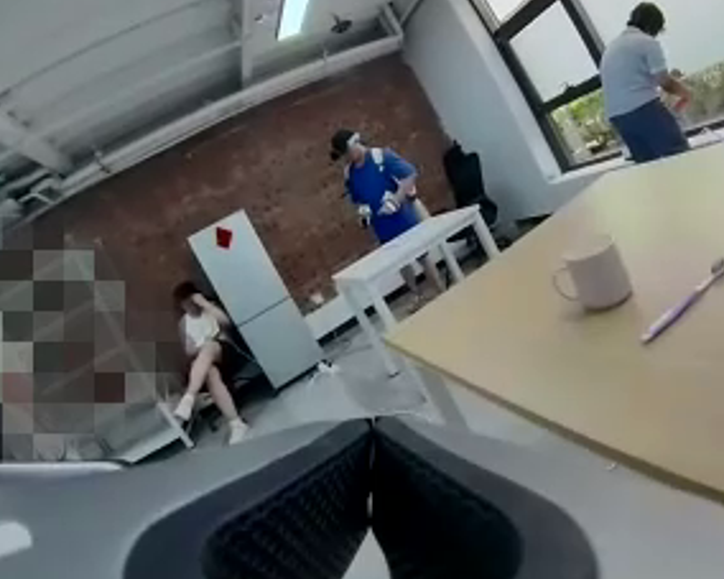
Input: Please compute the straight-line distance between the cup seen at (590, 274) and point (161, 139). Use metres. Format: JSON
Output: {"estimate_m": 3.42}
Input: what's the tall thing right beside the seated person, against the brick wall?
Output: a white fridge
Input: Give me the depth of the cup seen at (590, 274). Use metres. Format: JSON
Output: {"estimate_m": 0.49}
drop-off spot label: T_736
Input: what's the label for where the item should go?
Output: the drop-off spot is labelled T_736.
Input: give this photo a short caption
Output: tilted gripper view of a room with three people
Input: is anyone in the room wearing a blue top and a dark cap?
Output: yes, one person is
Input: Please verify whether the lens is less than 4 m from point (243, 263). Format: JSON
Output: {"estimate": true}
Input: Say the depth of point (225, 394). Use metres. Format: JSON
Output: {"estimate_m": 2.79}
